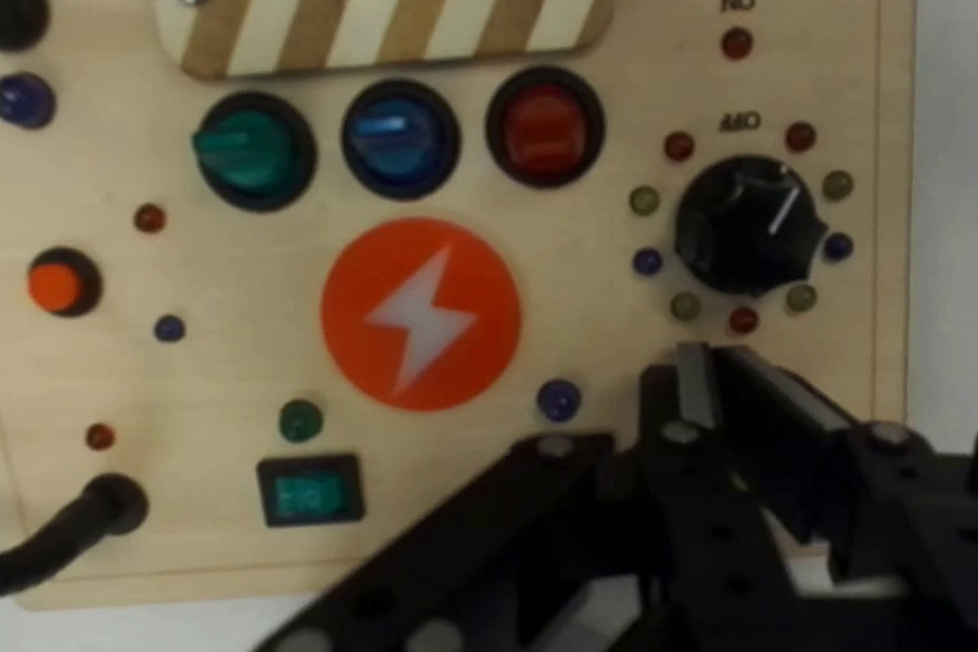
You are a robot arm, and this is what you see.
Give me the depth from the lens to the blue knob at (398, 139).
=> ~15.4cm
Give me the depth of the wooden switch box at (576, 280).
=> ~16.3cm
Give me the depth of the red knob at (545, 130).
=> ~15.4cm
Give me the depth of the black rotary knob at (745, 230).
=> ~14.6cm
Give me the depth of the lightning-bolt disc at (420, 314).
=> ~16.6cm
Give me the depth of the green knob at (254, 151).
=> ~15.4cm
